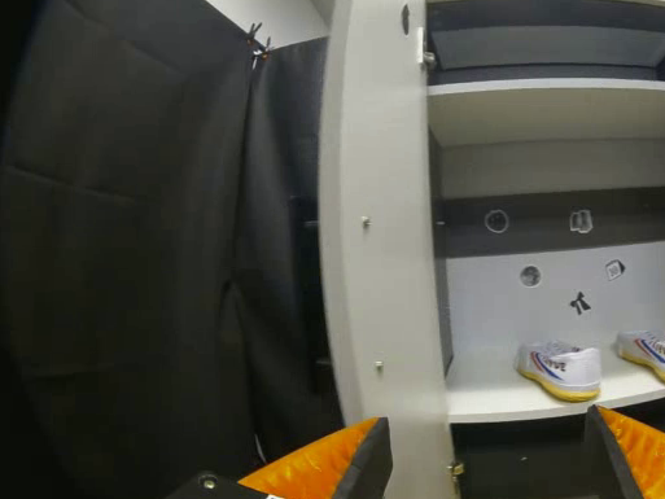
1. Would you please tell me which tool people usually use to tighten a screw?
A screwdriver.
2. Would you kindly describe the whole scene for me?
An open white cabinet stands on the right, with a pair of white shoes with yellow soles on one of its shelves and some small stickers on the back panel. Dark curtain-like fabric hangs on the left, held by clips near the top. Two orange-padded gripper fingers reach in from the bottom edge.
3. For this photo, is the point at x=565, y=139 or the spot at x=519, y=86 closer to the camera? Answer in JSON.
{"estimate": "spot at x=519, y=86"}
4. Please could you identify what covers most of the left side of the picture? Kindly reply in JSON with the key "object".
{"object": "black curtain-like fabric"}
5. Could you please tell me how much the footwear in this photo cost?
I'm sorry, but the price can't be determined from a photo.
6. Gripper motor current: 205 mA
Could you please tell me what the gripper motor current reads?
It reads 205 mA.
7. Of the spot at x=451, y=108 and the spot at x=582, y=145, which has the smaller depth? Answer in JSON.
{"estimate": "spot at x=451, y=108"}
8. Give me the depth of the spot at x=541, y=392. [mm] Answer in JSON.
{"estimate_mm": 544}
